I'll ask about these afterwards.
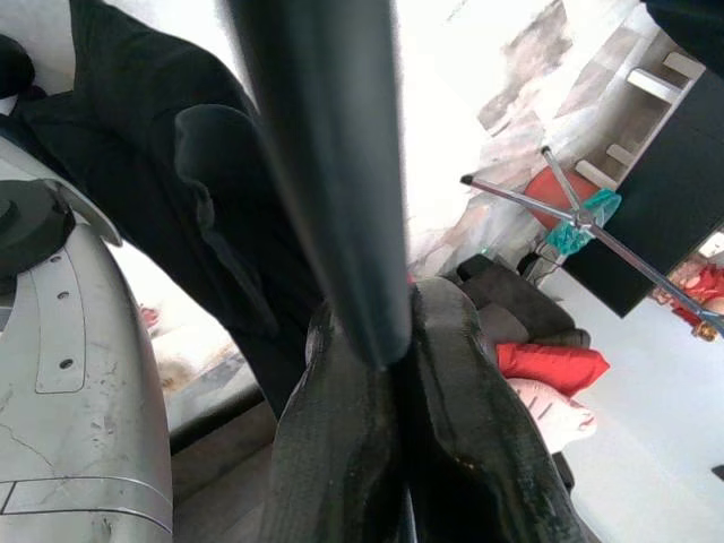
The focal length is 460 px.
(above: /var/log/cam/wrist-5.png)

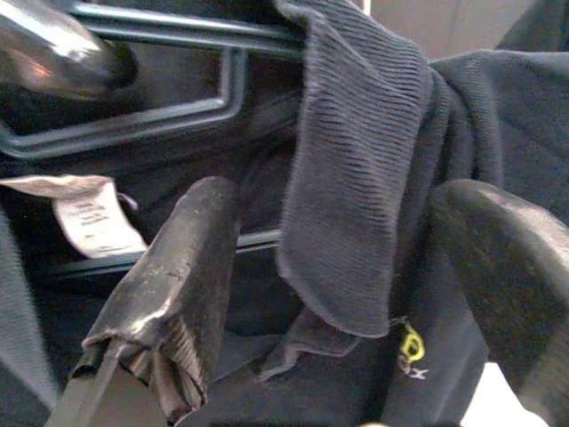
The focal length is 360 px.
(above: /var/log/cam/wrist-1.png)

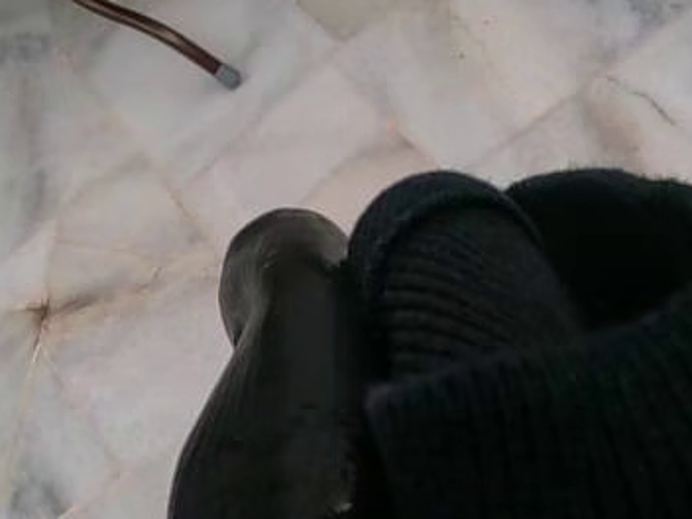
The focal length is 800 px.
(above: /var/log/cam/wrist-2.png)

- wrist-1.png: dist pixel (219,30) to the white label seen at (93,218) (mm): 80
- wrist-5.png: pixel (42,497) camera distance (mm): 180
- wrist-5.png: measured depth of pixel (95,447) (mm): 202
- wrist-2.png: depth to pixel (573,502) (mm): 71
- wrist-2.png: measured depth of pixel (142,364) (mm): 859
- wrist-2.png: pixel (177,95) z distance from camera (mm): 1022
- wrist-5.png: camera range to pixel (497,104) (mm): 1162
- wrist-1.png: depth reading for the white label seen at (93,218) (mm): 127
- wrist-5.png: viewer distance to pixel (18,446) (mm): 192
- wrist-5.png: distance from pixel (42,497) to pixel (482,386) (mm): 199
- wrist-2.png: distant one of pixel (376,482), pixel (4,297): pixel (4,297)
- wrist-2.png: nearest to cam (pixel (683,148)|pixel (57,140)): pixel (683,148)
